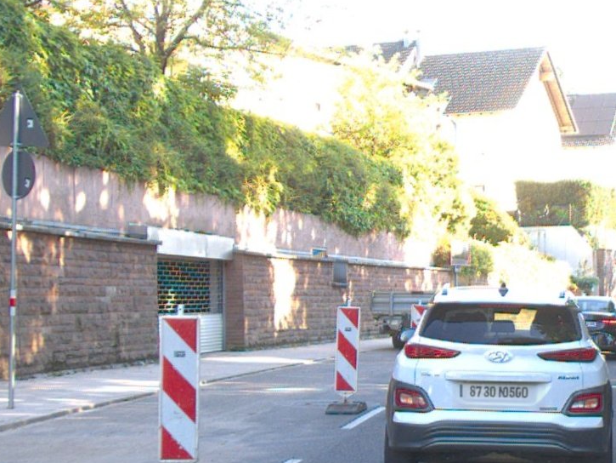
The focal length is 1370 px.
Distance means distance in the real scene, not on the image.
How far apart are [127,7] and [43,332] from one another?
12.4 metres

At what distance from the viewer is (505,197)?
7897cm

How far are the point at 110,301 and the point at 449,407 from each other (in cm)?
1660

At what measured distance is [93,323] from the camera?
83.1 feet

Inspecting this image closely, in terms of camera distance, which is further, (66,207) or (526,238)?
(526,238)

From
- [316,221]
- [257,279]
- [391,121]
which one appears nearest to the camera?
[257,279]

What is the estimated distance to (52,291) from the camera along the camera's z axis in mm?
23564

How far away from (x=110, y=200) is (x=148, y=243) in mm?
1338

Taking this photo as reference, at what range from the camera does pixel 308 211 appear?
40678 millimetres

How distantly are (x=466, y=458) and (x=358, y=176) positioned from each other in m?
35.6

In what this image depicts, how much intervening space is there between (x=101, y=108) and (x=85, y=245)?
150 inches

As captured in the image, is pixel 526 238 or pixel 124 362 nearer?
pixel 124 362

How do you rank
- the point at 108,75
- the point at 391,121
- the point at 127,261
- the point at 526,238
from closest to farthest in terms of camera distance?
the point at 127,261 → the point at 108,75 → the point at 391,121 → the point at 526,238

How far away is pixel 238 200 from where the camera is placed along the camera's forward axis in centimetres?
3512

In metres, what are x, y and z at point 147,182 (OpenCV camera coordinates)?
(-3.28, -0.95, 29.29)

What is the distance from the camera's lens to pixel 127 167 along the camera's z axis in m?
28.6

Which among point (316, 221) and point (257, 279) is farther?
point (316, 221)

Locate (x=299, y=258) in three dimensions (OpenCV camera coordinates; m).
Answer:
(-0.22, 0.70, 38.44)

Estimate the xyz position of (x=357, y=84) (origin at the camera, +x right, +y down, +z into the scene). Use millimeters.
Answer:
(1888, -5296, 52474)

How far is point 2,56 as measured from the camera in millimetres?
23437

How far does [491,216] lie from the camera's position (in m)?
75.3

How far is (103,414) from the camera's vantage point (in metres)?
18.2

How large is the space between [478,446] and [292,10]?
25.5 metres
